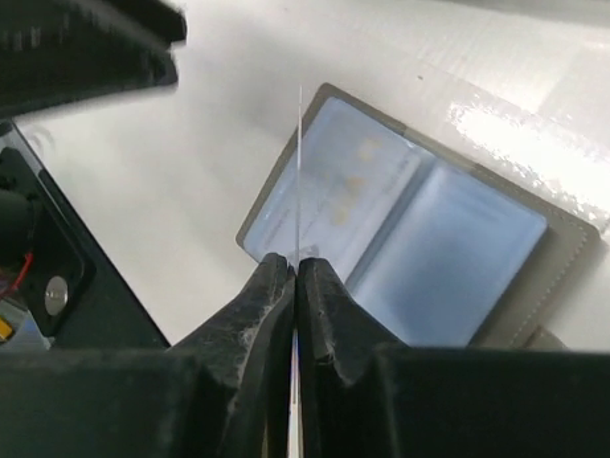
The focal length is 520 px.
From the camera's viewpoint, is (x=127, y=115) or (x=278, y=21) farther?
(x=127, y=115)

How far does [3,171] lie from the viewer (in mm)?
481

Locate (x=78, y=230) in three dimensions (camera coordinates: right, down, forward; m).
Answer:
(-0.176, 0.001, 0.404)

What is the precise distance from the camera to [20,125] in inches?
19.67

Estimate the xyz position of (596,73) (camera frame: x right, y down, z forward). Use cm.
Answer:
(11.8, -6.3, 20.7)

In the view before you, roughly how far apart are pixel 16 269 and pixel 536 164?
402 mm

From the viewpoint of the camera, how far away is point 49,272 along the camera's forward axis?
0.405m

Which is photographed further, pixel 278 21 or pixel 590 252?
pixel 278 21

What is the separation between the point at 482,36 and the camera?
0.237m

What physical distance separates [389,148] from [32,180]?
34.1 centimetres

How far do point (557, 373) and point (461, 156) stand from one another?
0.698 ft

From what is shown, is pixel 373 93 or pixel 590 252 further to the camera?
pixel 373 93

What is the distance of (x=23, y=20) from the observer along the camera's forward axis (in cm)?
15.9

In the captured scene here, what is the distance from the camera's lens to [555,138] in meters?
0.212

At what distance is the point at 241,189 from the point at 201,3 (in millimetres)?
152

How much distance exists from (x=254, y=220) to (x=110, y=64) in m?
0.140

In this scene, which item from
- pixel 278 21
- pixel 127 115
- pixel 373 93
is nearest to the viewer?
pixel 373 93

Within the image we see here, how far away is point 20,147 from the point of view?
0.484 m

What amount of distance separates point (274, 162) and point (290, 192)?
2.6 cm

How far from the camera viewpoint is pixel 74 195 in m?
0.418

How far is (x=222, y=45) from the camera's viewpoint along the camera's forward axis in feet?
1.121

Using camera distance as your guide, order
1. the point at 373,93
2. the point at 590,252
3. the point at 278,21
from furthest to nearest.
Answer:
the point at 278,21, the point at 373,93, the point at 590,252

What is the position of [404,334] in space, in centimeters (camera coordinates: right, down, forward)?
(4.3, 4.6, 22.8)
